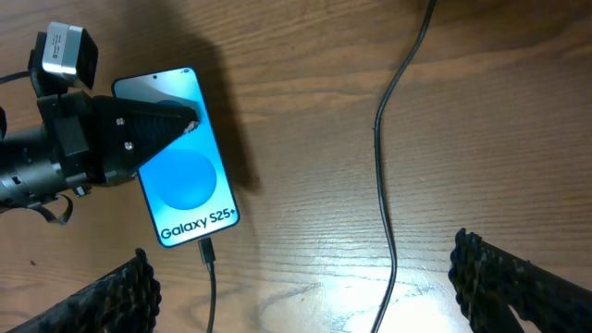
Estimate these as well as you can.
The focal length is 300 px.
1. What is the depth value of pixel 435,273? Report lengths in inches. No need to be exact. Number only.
11
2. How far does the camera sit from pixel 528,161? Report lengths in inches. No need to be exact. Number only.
9
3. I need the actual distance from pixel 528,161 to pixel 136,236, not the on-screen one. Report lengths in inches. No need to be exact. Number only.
17
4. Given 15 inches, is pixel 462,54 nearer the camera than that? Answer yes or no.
Yes.
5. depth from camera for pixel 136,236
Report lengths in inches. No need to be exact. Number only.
15
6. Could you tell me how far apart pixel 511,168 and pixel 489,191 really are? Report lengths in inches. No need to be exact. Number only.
1
